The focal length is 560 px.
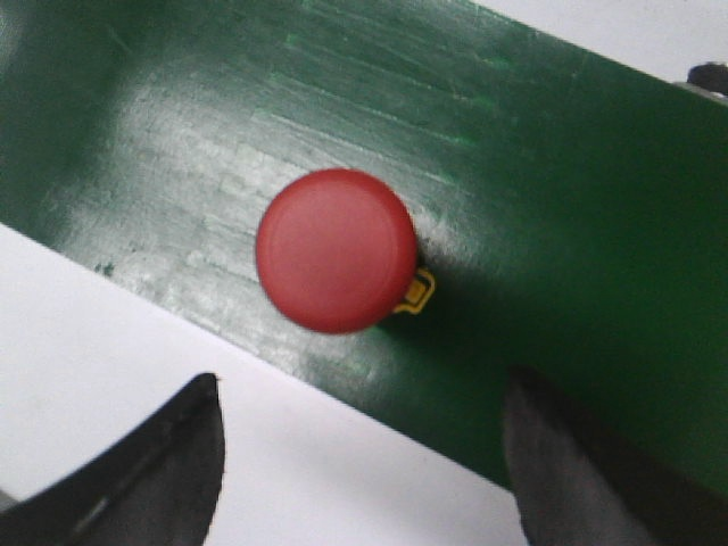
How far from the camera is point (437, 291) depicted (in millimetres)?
197

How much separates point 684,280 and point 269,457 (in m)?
0.197

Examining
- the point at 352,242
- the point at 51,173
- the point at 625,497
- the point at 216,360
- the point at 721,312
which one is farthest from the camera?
the point at 216,360

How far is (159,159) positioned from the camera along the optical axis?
21.0 cm

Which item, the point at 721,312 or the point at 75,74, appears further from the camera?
the point at 75,74

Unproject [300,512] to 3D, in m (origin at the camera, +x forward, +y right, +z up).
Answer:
(0.271, -0.029, -0.121)

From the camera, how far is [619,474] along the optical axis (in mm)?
75

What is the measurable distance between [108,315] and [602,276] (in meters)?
0.232

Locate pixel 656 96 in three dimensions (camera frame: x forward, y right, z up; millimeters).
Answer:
(192, 101, 56)

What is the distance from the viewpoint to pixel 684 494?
0.071 m

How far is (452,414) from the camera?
19.6cm

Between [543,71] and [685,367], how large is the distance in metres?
0.111

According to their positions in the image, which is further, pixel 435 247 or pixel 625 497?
pixel 435 247

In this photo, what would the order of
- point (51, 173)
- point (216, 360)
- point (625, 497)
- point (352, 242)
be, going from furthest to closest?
point (216, 360)
point (51, 173)
point (352, 242)
point (625, 497)

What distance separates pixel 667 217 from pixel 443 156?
78 mm

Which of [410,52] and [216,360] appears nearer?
[410,52]

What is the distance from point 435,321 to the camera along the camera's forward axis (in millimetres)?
197

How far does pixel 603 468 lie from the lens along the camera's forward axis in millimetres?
77

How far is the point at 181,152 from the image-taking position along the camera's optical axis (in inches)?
8.23

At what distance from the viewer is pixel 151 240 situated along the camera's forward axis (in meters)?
0.209

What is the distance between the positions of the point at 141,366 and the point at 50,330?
2.04 inches

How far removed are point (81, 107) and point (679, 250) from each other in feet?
0.729

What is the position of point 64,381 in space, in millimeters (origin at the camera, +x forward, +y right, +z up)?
(287, -150, -62)
